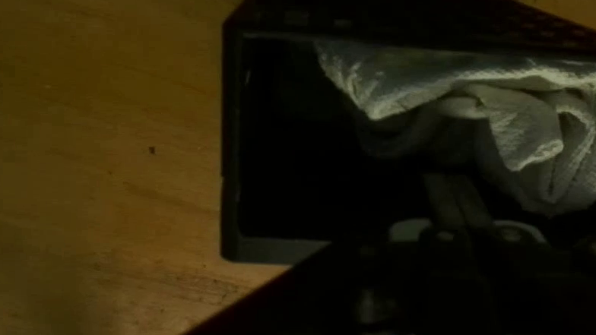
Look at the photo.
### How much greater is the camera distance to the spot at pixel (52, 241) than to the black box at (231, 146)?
6.8 in

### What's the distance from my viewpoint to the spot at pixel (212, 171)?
12.7 in

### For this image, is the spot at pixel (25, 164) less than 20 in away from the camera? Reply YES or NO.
YES

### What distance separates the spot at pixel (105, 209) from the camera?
13.2 in

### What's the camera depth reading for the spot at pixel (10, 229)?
13.4 in

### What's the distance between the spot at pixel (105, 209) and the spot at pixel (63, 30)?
4.1 in

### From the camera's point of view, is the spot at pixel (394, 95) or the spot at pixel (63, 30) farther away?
the spot at pixel (63, 30)

